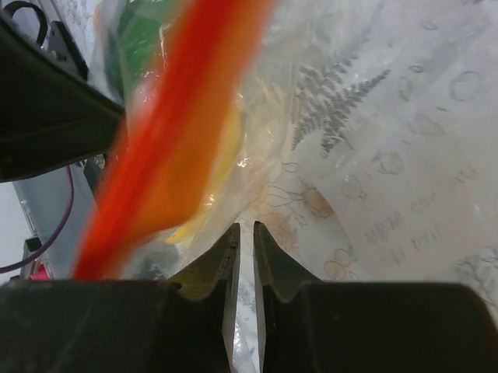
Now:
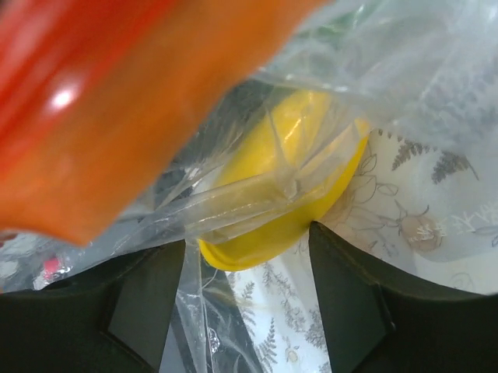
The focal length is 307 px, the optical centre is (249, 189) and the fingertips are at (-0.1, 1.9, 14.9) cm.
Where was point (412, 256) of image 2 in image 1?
[316, 224]
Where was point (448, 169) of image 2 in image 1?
[330, 144]
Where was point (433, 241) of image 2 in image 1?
[328, 208]
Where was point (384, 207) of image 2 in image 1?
[290, 183]
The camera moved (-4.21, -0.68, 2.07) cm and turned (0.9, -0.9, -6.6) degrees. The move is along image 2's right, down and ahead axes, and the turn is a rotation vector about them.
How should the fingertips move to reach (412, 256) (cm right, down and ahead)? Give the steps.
In image 1: (316, 224)
Lens distortion: small
With the camera's turn undone = (316, 224) rotated by (-0.9, 0.9, 6.6) degrees = (316, 237)
Parallax in x = 316 − 412 = -96 px
Pixels from centre = 316 − 249 = 67 px
Depth = (focal length × move right − pixels from centre × move ahead) ÷ parallax = (307 × (-4.21) − 67 × 2.07) ÷ (-96) = (-1292.47 − 138.69) ÷ (-96) = -1431.16 ÷ (-96) = 14.9 cm
Right of the camera = (x − centre x) × depth ÷ focal length = (412 − 249) × 14.9 ÷ 307 = 7.9 cm
Down from the camera = (y − centre y) × depth ÷ focal length = (256 − 189) × 14.9 ÷ 307 = 3.3 cm
Offset = (right, down, depth) − fingertips = (7.9, 3.3, 14.9) − (-0.1, 1.9, 14.9) = (8.0, 1.4, 0.0) cm
Would the fingertips close on that exact spot? no
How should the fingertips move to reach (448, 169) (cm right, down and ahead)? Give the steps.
In image 1: (330, 144)
Lens distortion: small
With the camera's turn undone = (330, 144) rotated by (-0.9, 0.9, 6.6) degrees = (339, 159)
Parallax in x = 339 − 448 = -109 px
Pixels from centre = 339 − 249 = 90 px
Depth = (focal length × move right − pixels from centre × move ahead) ÷ parallax = (307 × (-4.21) − 90 × 2.07) ÷ (-109) = (-1292.47 − 186.3) ÷ (-109) = -1478.77 ÷ (-109) = 13.6 cm
Right of the camera ≈ 9.0 cm
Down from the camera ≈ -0.9 cm
Offset = (right, down, depth) − fingertips = (9.0, -0.9, 13.6) − (-0.1, 1.9, 14.9) = (9.1, -2.8, -1.3) cm
Would the fingertips close on that exact spot? no
